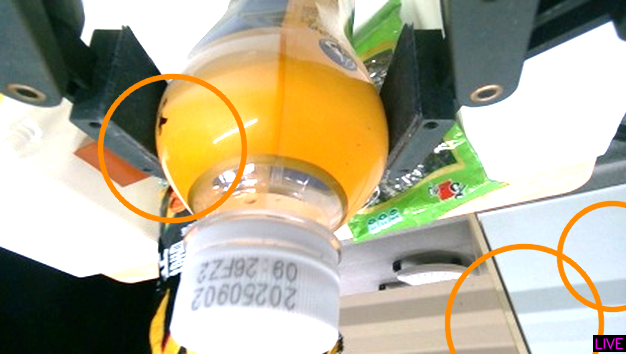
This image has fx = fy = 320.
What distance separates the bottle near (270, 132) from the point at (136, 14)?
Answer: Roughly 219 millimeters
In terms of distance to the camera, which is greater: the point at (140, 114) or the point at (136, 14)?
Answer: The point at (136, 14)
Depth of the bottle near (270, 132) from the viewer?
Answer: Roughly 62 millimeters
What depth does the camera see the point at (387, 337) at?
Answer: Roughly 1253 millimeters
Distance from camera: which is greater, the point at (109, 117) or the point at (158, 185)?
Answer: The point at (158, 185)
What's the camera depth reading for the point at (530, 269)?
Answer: Roughly 1145 millimeters
